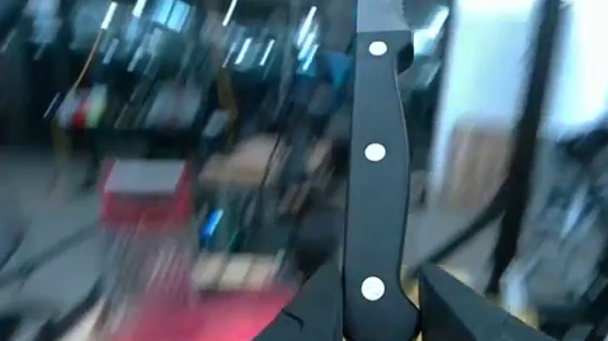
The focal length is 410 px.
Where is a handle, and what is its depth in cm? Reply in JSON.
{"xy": [380, 309], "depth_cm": 9.9}
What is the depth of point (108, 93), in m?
3.959
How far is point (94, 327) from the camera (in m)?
0.635
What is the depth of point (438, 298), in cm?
8.9
